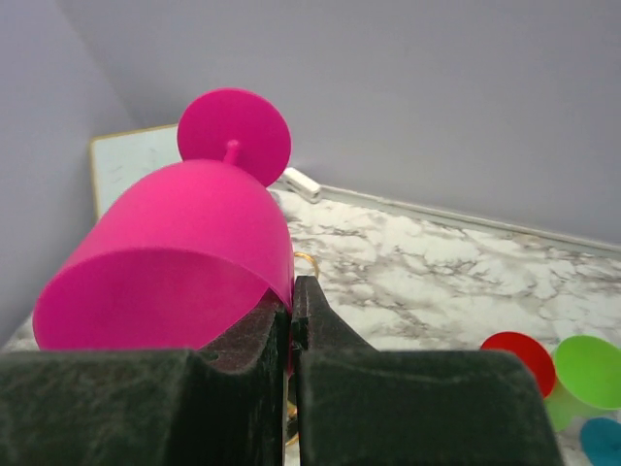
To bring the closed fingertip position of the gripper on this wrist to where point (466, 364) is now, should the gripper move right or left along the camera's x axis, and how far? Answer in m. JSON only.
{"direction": "right", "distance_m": 0.020}

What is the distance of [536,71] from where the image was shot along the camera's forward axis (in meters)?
0.515

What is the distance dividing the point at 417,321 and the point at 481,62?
411 millimetres

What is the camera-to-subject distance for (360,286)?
2.293ft

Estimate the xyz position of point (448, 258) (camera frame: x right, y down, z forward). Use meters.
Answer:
(0.255, 0.045, 0.713)

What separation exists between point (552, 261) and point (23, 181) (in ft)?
3.262

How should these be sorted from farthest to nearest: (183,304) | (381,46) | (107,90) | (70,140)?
(107,90)
(70,140)
(381,46)
(183,304)

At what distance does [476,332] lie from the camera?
62.5 cm

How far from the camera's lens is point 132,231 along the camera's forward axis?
0.108 meters

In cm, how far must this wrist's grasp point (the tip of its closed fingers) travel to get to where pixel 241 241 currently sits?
4.2

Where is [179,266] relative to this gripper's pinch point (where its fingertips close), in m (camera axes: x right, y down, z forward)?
(-0.054, -0.004, 0.026)

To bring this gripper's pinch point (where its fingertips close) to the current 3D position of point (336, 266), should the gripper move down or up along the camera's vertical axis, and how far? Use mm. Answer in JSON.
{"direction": "down", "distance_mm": 42}

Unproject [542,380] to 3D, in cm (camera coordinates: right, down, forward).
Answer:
(26.1, 16.4, 42.7)

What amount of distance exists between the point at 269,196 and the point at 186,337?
0.072 meters

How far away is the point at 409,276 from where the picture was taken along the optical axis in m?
0.701

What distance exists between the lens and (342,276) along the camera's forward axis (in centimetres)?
71.7

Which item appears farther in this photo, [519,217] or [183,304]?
[519,217]

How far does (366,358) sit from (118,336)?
5.81 inches

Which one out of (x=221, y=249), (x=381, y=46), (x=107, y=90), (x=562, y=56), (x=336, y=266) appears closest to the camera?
(x=221, y=249)

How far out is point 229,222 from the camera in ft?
0.384

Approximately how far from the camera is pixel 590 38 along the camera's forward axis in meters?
0.463

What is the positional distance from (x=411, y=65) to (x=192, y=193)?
1.784 feet

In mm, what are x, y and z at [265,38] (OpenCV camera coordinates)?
(-77, -323, 624)

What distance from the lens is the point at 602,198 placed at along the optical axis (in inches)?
25.05

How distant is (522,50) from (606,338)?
1.502 feet

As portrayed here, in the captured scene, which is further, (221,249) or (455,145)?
(455,145)

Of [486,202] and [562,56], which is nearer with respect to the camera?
[562,56]
